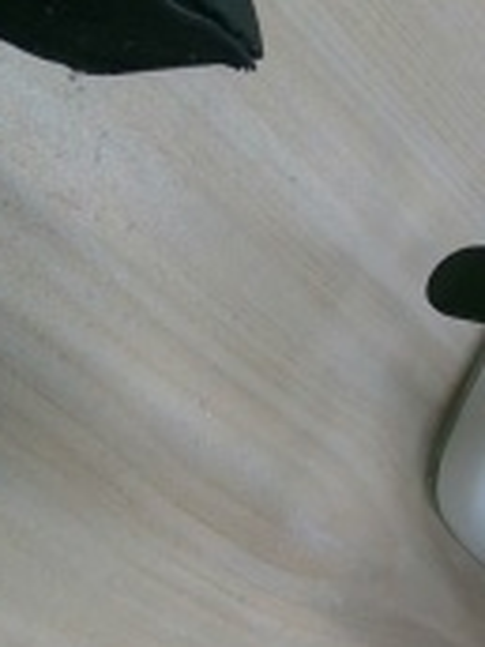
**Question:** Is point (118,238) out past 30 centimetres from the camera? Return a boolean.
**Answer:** false

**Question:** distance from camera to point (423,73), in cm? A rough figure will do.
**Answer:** 18 centimetres from the camera.

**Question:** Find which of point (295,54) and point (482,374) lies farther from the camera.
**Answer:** That's point (482,374).

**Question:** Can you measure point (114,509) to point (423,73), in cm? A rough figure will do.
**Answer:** They're about 11 centimetres apart.

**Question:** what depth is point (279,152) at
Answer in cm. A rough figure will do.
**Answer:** It's roughly 16 centimetres from the lens.

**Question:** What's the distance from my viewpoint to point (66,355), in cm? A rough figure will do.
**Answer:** About 14 centimetres.

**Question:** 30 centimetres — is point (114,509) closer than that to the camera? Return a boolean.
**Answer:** true

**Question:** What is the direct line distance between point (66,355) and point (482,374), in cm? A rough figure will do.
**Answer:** Best guess: 10 centimetres.

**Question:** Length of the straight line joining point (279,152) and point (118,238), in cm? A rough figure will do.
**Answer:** Around 4 centimetres.

